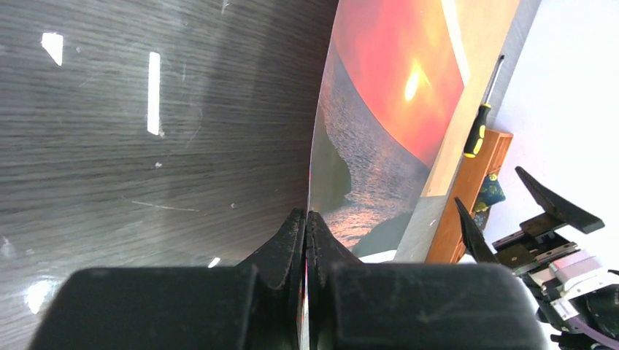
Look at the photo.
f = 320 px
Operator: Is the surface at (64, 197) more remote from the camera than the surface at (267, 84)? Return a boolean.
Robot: false
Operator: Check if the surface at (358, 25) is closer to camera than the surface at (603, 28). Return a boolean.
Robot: true
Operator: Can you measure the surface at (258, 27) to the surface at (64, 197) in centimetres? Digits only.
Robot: 11.6
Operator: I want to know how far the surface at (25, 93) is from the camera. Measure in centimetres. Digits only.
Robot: 10.1
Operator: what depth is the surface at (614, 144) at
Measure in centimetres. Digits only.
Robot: 68.2
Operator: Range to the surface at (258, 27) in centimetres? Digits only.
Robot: 16.0
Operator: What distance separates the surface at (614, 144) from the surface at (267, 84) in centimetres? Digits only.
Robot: 85.5
